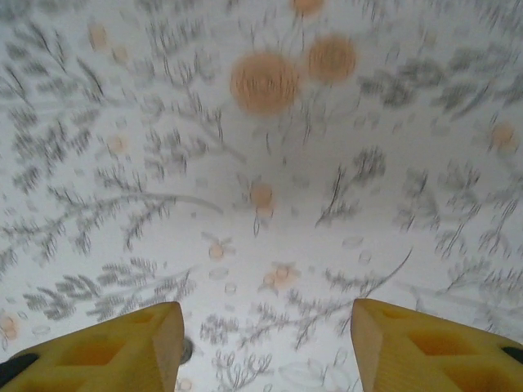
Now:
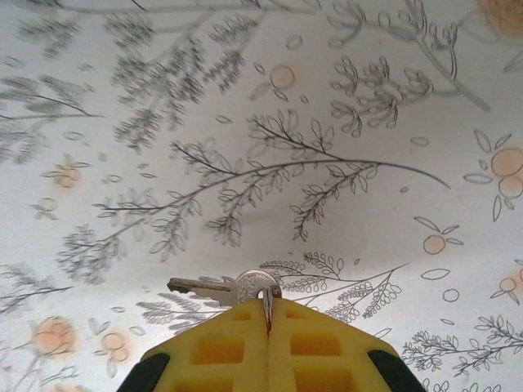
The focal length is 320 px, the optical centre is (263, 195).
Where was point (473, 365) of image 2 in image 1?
[250, 339]
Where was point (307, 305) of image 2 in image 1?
[134, 295]
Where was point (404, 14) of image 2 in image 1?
[187, 102]
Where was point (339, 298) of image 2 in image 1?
[155, 290]
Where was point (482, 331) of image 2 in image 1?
[254, 314]
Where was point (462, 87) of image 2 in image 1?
[227, 147]
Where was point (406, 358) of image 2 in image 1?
[203, 335]
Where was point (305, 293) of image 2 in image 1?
[132, 286]
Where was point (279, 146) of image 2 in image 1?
[113, 187]
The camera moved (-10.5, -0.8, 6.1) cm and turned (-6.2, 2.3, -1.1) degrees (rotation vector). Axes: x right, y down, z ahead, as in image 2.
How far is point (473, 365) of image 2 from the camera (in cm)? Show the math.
In image 1: (250, 339)
Lens distortion: small
Without the rotation = (250, 339) rotated by (6.2, -2.3, 1.1) degrees = (236, 299)
Parallax in x = 236 - 473 = -237 px
Pixels from centre = 236 - 263 = -27 px
Depth = (focal length * move right - pixels from centre * move ahead) / parallax = (320 * (-10.5) - (-27) * 6.1) / (-237) = (-3360 - (-164.7)) / (-237) = -3195.3 / (-237) = 13.5 cm
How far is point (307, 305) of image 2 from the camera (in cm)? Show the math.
In image 1: (134, 295)
Lens distortion: small
Without the rotation = (134, 295) rotated by (6.2, -2.3, 1.1) degrees = (121, 257)
Parallax in x = 121 - 307 = -186 px
Pixels from centre = 121 - 263 = -142 px
Depth = (focal length * move right - pixels from centre * move ahead) / parallax = (320 * (-10.5) - (-142) * 6.1) / (-186) = (-3360 - (-866.2)) / (-186) = -2493.8 / (-186) = 13.4 cm
